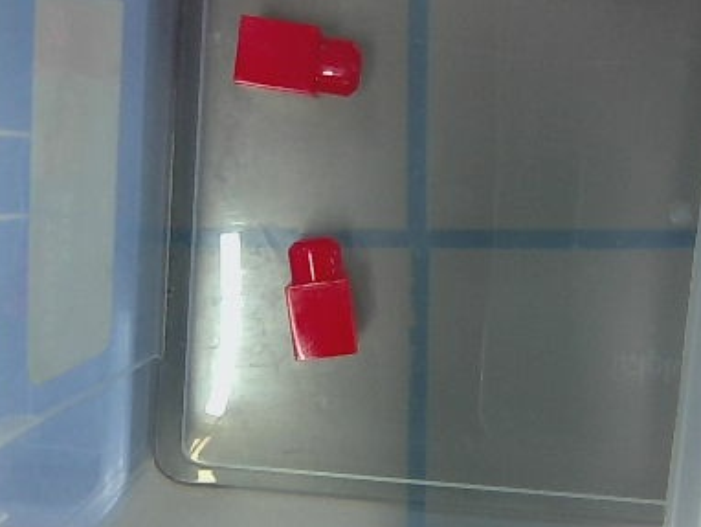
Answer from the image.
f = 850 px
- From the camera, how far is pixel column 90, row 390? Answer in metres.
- 0.319 meters
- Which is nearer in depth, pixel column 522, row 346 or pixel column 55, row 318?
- pixel column 55, row 318
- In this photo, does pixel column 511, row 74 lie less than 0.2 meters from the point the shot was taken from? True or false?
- false
